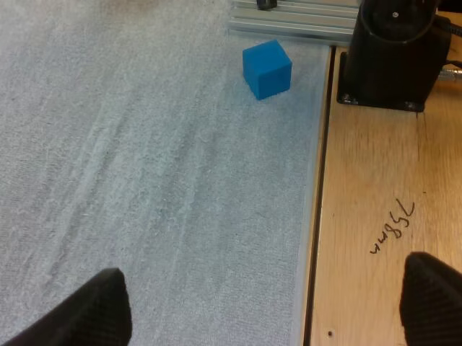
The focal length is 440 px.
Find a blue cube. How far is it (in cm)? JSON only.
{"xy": [267, 63], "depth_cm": 47.0}
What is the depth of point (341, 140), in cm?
46.0
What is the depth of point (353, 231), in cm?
40.7
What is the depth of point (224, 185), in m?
0.436
